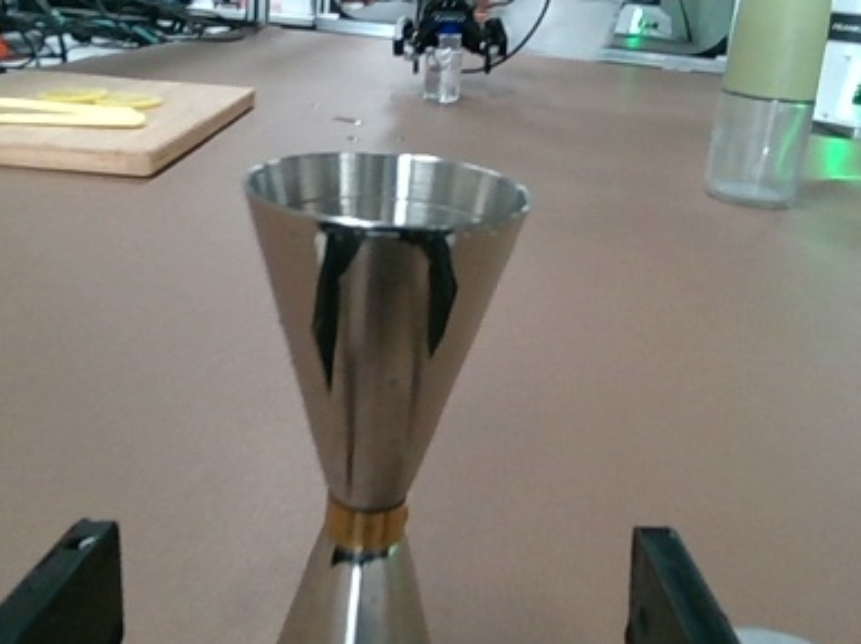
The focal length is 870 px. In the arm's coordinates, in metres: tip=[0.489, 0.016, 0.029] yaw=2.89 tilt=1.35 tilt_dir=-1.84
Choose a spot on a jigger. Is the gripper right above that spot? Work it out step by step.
Jigger: pixel (384, 244)
Going straight down, the gripper lands at: (379, 540)
Error right in the image ~ -0.001 m
Error up in the image ~ -0.023 m (as if seen from straight overhead; perspective puts the point's pixel above the landing spot)
Image right, in the arm's axes = (cos(yaw), sin(yaw)) = (cos(2.89), sin(2.89)) = (-0.969, 0.249)
Image up, in the arm's axes = (-sin(yaw), cos(yaw)) = (-0.249, -0.969)
Move = error right * image right + error up * image up = -0.001 * (-0.969, 0.249) + (-0.023) * (-0.249, -0.969) = (0.007, 0.022) m
New position = tip + move = (0.489, 0.016) + (0.007, 0.022) = (0.496, 0.038) m
Distance to move = sqrt(0.007**2 + 0.022**2) = 0.023 m
Lined up (within 0.02 m)? 0.023 >= 0.02, so no
